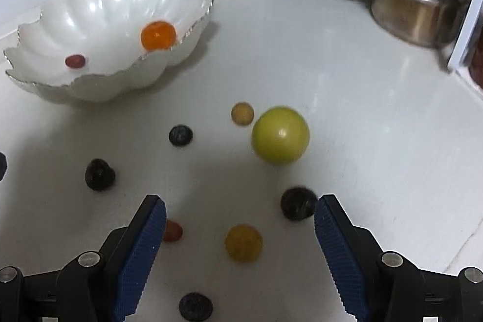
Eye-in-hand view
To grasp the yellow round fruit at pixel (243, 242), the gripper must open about 27 mm.
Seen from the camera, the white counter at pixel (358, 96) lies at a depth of 318 mm.
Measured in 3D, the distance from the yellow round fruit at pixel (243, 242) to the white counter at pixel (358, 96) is 210 mm.
